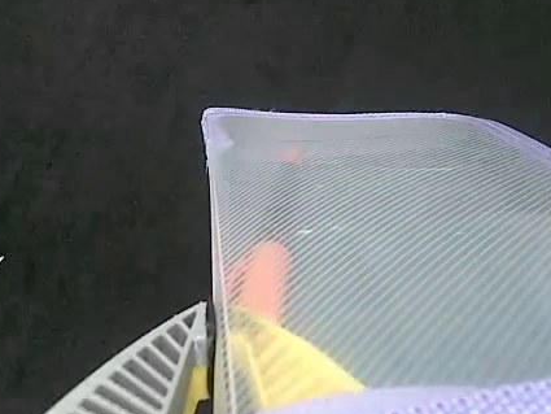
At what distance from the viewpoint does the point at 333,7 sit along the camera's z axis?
1.052 ft

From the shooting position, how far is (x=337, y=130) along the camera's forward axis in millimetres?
303

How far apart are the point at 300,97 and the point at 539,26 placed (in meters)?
0.137

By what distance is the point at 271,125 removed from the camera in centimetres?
30.6

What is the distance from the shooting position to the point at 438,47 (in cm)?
31.6

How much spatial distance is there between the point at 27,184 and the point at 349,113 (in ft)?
0.548

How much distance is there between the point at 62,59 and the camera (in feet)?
1.025

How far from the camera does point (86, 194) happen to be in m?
0.296

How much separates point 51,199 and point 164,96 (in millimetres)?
77

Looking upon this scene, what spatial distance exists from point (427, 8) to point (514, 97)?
0.067 meters

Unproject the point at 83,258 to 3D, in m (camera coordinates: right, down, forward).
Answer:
(-0.094, 0.026, 0.289)

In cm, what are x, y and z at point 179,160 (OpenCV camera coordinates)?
(-4.9, -2.4, 30.1)

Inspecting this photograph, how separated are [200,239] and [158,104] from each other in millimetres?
74

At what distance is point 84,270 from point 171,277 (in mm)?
42

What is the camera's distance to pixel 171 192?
0.975ft

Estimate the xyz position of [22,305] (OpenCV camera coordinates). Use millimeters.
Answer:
(-122, 48, 285)

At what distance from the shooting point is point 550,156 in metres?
0.305

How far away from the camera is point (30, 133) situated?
0.996ft
